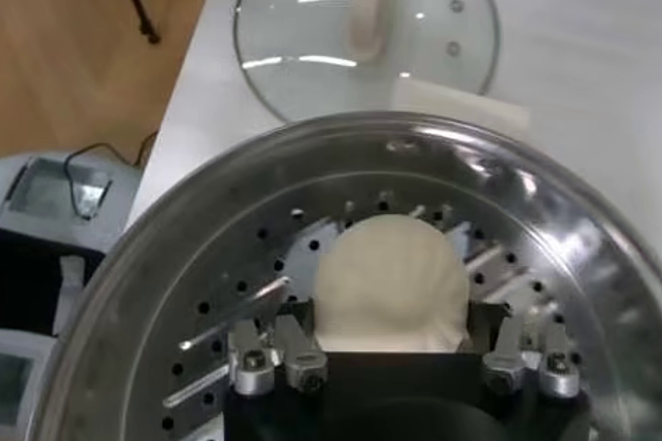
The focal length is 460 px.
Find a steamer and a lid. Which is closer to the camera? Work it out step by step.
Steamer: at (588, 291), depth ~ 23.7 cm
Lid: at (441, 11), depth ~ 50.3 cm
Depths: 23.7 < 50.3
Closer to the camera: steamer
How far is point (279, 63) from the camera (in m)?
0.480
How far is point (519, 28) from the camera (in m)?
0.502
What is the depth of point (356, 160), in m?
0.261
